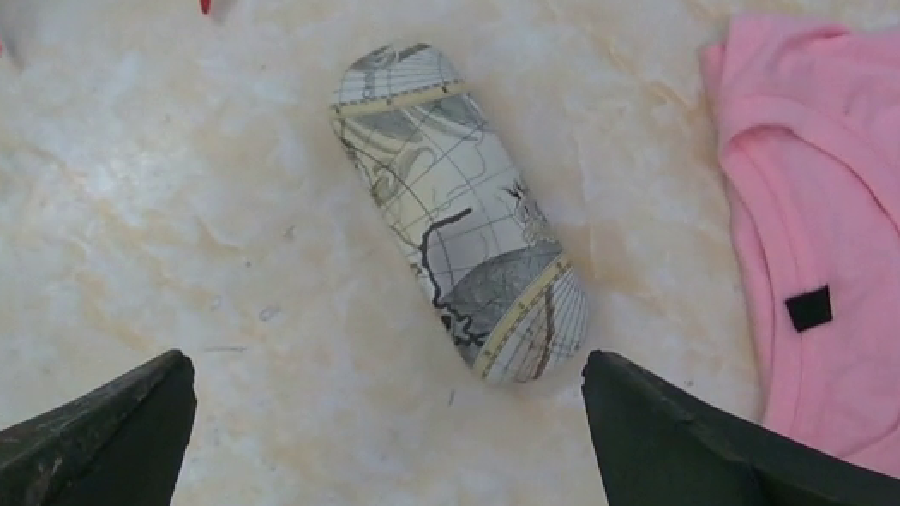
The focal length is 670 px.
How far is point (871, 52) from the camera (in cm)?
31.5
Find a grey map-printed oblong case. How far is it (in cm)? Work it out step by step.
Position in the image: (480, 246)
Opposite edges: (370, 53), (550, 369)
Size in pixels = √((550 - 370)² + (369 - 53)²) = 364 px
Physical size ≈ 15.6 cm
Distance from the camera = focal length × physical size / size in pixels = 670 × 15.6 / 364 = 28.7 cm
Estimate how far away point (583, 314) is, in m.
0.279
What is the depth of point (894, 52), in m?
0.315
